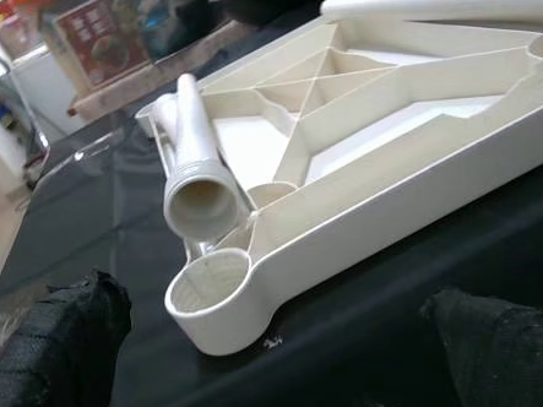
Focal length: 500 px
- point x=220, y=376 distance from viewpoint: 26.6 centimetres.
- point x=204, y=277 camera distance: 29.7 centimetres.
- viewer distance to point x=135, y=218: 50.0 centimetres.
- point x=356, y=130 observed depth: 45.0 centimetres.
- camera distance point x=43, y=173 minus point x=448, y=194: 51.3 centimetres.
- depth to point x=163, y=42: 127.3 centimetres.
